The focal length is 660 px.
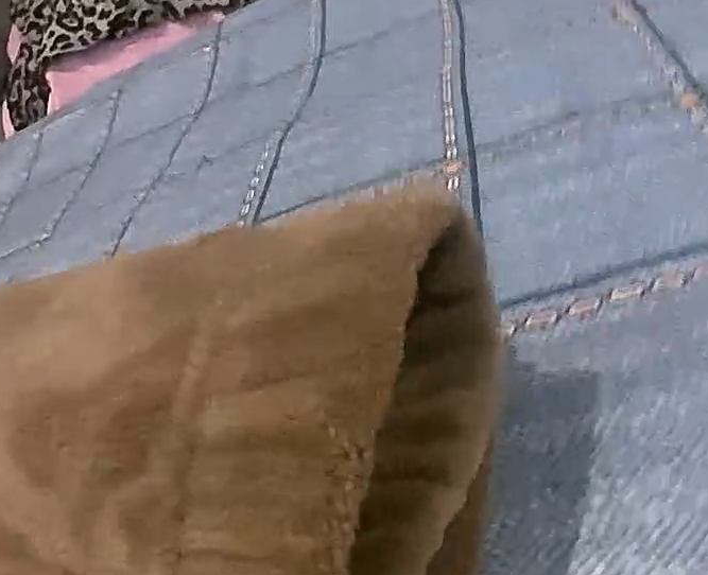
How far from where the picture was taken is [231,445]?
0.370ft

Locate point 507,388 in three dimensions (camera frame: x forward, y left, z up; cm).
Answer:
(20.3, -4.9, -3.1)

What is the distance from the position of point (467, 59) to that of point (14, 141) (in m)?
0.639

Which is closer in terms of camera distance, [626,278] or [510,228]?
[626,278]

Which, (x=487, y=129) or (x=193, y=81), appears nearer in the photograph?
(x=487, y=129)

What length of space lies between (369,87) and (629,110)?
0.662 feet

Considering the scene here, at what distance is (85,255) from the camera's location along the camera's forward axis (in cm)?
46.2

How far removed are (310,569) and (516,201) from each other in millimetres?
222

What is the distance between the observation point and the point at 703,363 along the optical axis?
0.170 meters

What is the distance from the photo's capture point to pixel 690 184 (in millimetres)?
244

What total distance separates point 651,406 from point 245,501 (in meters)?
0.119

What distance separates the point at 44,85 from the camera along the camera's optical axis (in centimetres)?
109.4

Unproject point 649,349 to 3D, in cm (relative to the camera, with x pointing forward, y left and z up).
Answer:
(18.8, -9.1, -1.5)

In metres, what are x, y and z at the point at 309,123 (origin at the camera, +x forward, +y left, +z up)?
(0.452, 0.029, 0.117)

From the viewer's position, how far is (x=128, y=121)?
25.93 inches

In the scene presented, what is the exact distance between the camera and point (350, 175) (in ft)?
1.209

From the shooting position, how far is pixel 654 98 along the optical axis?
303 mm

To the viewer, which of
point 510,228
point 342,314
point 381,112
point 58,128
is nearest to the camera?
point 342,314

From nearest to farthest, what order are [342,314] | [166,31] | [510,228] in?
[342,314] < [510,228] < [166,31]

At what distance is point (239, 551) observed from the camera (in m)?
0.100

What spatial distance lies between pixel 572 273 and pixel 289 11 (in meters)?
0.518

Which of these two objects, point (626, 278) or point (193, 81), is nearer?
point (626, 278)

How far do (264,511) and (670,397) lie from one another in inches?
4.79
